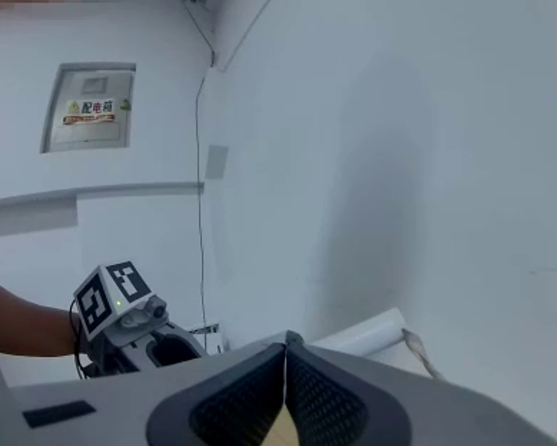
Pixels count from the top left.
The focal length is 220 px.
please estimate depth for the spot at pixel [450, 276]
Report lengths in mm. Around 305 mm.
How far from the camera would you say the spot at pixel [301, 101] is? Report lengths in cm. Around 59.1 cm.
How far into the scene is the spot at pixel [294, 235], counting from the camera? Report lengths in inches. The depth is 25.8 in.
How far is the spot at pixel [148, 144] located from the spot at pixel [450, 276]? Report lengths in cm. Somewhere around 128.4 cm.
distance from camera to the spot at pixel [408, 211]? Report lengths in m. Somewhere near 0.370 m.
